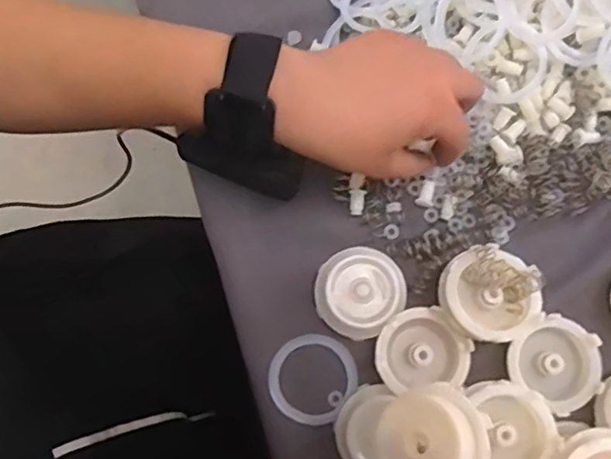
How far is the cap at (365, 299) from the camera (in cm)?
35.9
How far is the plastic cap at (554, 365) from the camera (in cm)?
34.9
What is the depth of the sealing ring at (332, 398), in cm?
35.8
